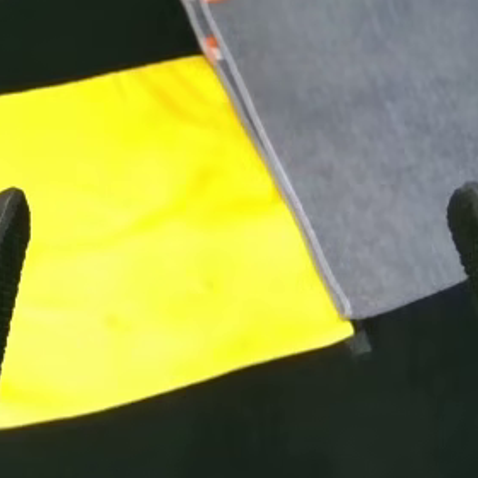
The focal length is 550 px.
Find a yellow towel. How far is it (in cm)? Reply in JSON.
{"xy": [173, 292], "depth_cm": 43.1}
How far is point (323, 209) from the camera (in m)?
0.46
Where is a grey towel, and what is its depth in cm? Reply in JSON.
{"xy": [408, 91], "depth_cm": 50.9}
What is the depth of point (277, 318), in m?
0.43
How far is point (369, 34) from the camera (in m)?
0.53
